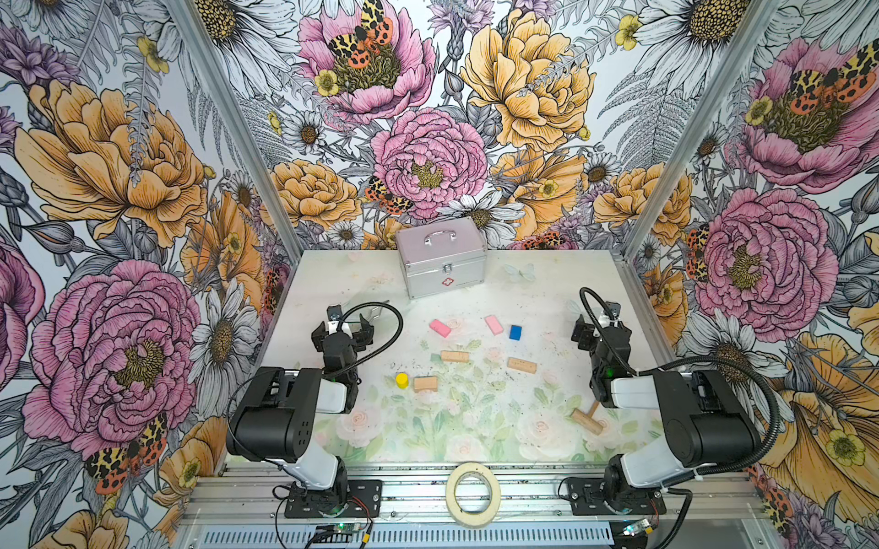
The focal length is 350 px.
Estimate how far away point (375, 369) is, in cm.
93.3
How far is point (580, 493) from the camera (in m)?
0.76
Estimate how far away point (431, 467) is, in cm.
81.9
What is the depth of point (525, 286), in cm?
116.0
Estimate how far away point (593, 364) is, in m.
0.79
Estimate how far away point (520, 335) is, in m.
1.00
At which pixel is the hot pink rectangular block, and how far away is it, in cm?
(437, 326), 103.1 cm
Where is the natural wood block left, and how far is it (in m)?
(447, 355), 0.967 m
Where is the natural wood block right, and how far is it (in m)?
(529, 366), 0.947 m
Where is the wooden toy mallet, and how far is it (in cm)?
(585, 420), 84.3 cm
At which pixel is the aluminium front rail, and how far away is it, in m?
(419, 505), 0.748 m
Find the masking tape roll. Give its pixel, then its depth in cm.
(487, 513), 70.5 cm
